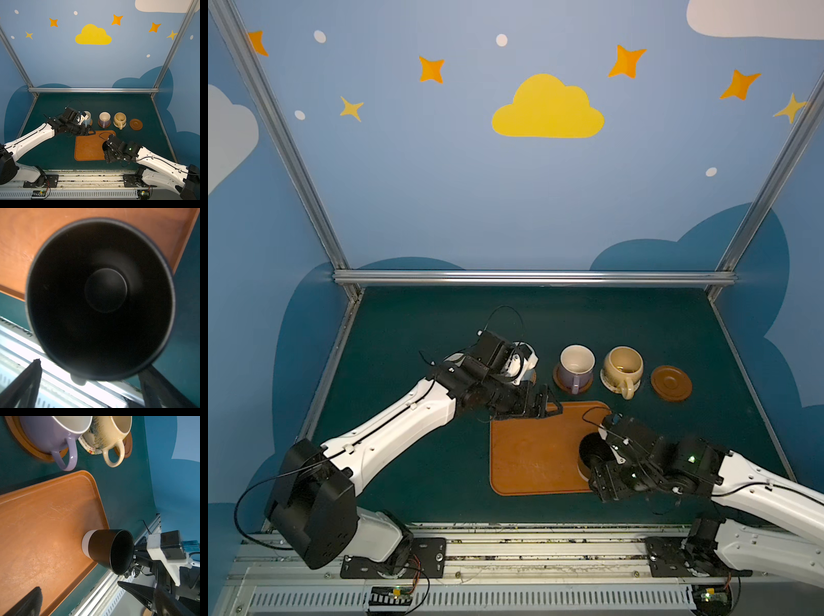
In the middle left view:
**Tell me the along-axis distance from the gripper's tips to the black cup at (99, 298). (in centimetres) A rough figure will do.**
8 centimetres.

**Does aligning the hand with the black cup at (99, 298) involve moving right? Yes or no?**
Yes.

